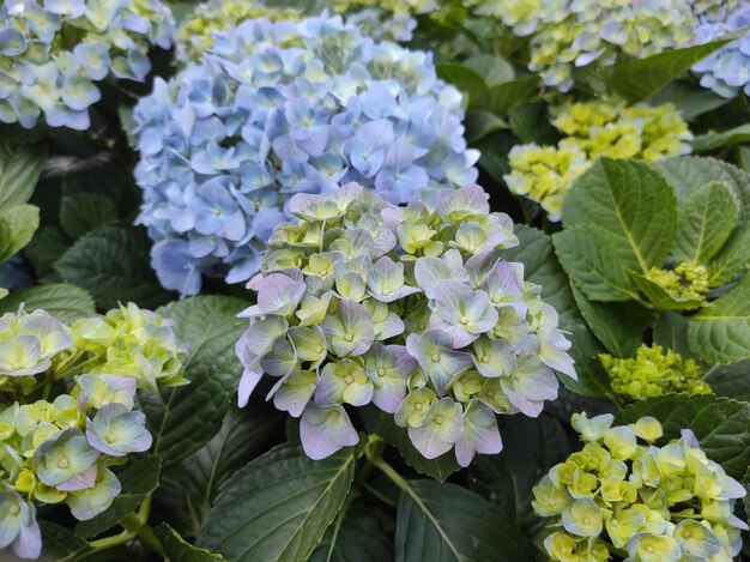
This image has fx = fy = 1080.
**Question:** Quick one: the pink-tinged petal at x=326, y=430 or the green hydrangea cluster at x=592, y=144, which is farther out from the camera?
A: the pink-tinged petal B: the green hydrangea cluster
**Answer:** B

**Question:** Could you tell me whether the pink-tinged petal at x=326, y=430 would fit into a gap 0.012 m wide?
A: No B: Yes
**Answer:** A

**Question:** Could you work out the distance between the green hydrangea cluster at x=592, y=144 and the green leaf at x=204, y=374?
A: 0.400 m B: 0.195 m C: 0.279 m
**Answer:** C

**Question:** How far away does the green leaf at x=204, y=374 sit from the point where this was shot?
A: 0.257 m B: 0.558 m
**Answer:** B

